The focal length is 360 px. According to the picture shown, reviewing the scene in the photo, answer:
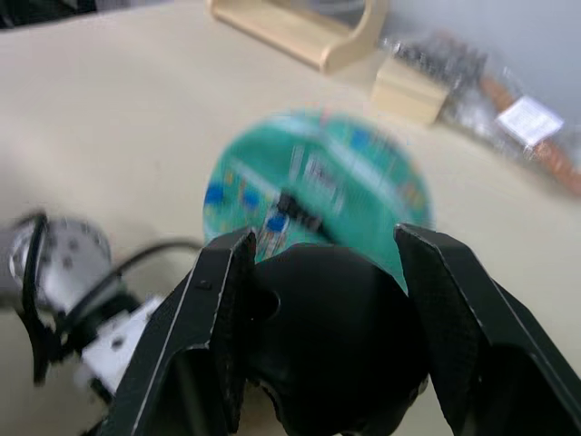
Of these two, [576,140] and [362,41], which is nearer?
[576,140]

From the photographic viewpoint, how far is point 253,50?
0.62 m

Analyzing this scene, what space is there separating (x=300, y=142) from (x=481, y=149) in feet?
1.17

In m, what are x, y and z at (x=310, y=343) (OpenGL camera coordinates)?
(0.004, -0.025, -0.068)

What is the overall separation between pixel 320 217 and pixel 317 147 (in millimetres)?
50

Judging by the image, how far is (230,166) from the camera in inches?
11.20

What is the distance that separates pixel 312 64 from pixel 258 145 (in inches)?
15.00

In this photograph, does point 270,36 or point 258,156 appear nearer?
point 258,156

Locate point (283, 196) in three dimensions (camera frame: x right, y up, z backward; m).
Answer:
(-0.006, 0.014, -0.269)

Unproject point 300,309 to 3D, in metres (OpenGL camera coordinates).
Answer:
(0.002, -0.020, -0.074)

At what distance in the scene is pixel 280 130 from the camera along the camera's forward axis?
0.27 metres

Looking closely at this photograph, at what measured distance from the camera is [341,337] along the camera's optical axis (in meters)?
0.07

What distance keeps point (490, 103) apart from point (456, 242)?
1.717 feet

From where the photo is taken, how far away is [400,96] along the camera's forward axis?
20.28 inches

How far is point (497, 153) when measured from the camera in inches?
19.44

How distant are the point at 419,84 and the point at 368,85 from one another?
0.10 m

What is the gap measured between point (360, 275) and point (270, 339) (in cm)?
2.6

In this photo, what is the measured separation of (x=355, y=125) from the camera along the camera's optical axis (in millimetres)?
240

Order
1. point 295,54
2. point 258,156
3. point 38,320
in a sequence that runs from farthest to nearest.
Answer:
point 295,54
point 258,156
point 38,320

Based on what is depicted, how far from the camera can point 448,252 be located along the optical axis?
70 mm

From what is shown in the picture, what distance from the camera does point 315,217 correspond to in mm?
258

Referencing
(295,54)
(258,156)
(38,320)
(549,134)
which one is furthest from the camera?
(295,54)
